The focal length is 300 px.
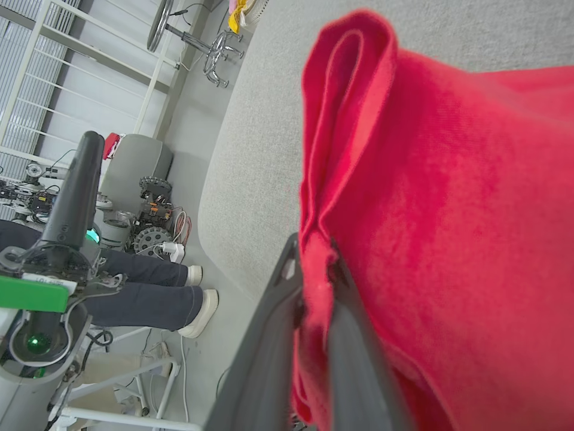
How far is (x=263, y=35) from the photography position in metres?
0.433

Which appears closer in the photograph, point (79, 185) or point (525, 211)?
point (525, 211)

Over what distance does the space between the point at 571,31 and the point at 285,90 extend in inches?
9.69

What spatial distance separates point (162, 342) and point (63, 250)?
6.360ft

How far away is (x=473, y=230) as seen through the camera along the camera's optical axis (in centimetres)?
10.5

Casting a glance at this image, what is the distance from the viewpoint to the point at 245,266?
331 mm

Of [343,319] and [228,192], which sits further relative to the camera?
[228,192]

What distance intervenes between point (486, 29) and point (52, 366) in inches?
14.78

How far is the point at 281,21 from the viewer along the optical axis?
39.2cm

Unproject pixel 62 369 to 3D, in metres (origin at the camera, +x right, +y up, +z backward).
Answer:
(-0.181, -0.124, -0.237)

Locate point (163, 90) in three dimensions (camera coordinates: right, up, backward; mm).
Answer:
(-1329, 1353, -3192)

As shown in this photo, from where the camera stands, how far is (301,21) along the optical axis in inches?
13.27

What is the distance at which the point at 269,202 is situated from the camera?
306 millimetres

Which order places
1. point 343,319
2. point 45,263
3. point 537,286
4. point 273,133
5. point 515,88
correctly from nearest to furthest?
point 343,319 < point 537,286 < point 515,88 < point 45,263 < point 273,133

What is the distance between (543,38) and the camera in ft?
0.415

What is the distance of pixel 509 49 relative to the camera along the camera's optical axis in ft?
0.454

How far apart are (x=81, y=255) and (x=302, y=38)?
298 mm

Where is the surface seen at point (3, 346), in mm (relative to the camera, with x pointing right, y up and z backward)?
(-204, -94, -210)

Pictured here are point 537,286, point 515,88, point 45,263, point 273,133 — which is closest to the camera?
point 537,286

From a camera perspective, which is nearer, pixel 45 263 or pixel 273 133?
pixel 45 263

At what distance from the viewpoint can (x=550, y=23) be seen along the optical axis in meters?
0.125

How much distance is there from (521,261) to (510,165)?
0.111ft

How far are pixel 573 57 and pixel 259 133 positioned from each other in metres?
0.285
